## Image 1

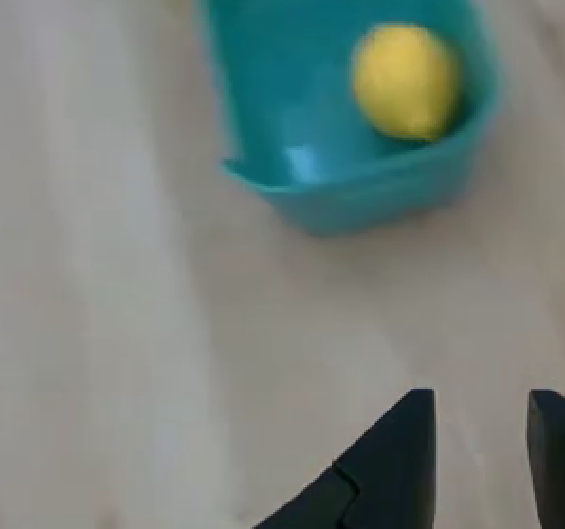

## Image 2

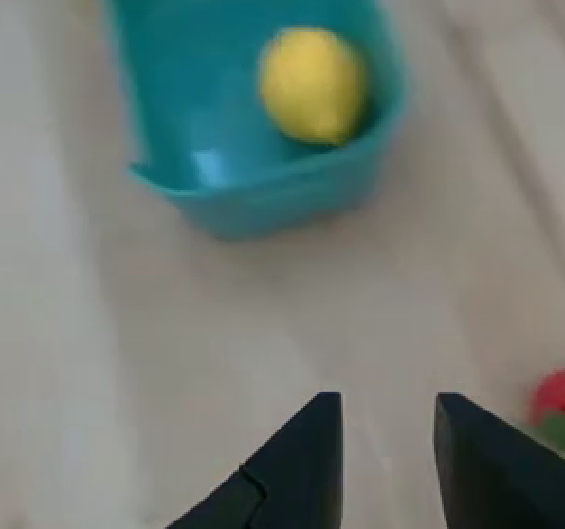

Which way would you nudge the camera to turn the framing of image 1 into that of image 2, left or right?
right
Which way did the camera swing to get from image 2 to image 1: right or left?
left
